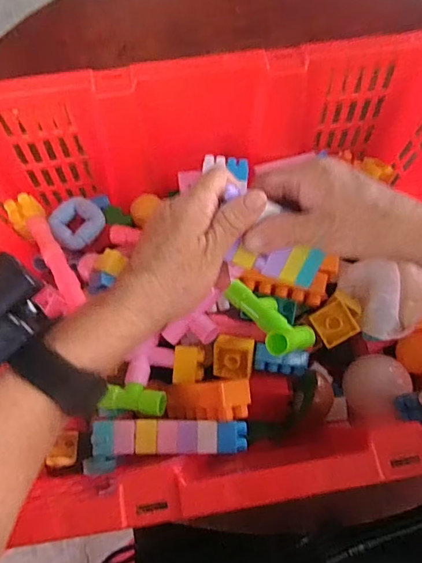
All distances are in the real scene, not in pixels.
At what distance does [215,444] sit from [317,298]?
0.500 feet

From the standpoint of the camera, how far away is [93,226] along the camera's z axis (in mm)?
455

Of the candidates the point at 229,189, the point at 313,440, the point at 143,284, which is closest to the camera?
the point at 143,284

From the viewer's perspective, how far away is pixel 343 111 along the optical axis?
17.67 inches

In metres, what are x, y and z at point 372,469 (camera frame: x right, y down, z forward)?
(0.096, 0.112, 0.267)

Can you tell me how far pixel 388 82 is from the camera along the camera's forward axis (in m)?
0.43

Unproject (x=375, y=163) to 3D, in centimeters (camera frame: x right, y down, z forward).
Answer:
(18.0, -12.9, 48.9)

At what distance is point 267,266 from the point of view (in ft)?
1.03

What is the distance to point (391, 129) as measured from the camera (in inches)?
18.30

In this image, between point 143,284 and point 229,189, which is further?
point 229,189

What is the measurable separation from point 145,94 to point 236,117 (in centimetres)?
9.4

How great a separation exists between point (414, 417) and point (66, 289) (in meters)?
0.31

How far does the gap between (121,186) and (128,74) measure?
0.427 ft

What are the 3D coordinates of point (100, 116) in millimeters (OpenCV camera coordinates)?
(-99, -148, 402)

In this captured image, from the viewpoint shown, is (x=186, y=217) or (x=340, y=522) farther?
(x=340, y=522)

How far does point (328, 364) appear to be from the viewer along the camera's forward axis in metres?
0.42

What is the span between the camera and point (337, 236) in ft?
0.92

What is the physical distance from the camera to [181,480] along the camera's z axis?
266 millimetres

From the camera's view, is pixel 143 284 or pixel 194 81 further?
pixel 194 81

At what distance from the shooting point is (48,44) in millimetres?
630

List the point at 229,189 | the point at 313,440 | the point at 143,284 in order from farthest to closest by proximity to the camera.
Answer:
the point at 313,440, the point at 229,189, the point at 143,284

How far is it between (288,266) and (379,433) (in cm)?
12.2

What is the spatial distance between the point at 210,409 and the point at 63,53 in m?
0.54
